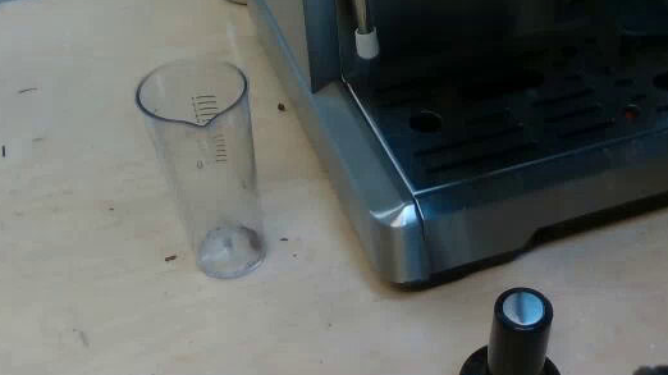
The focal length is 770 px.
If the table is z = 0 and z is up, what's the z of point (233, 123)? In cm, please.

It's 10 centimeters up.

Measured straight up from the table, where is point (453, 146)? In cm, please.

Its height is 6 centimeters.

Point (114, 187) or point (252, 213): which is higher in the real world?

It's point (252, 213).

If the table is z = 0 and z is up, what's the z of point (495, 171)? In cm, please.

Its height is 6 centimeters.

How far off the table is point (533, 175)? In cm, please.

Its height is 5 centimeters.

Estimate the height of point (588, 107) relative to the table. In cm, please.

Its height is 6 centimeters.

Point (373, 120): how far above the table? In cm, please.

It's 6 centimeters up.

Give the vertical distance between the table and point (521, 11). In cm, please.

It's 8 centimeters up.

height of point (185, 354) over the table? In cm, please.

Its height is 0 centimeters.

